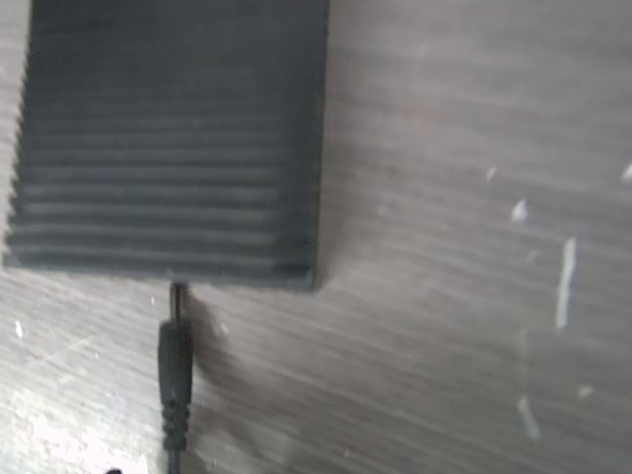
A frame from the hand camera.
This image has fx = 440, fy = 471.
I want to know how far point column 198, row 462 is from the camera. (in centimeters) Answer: 10.3 cm.
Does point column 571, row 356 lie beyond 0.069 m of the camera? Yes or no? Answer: Yes.
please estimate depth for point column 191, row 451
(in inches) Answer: 4.1 in.
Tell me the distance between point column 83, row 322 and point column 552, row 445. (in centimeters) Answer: 10.8 cm.
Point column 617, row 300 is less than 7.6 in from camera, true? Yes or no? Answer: Yes.
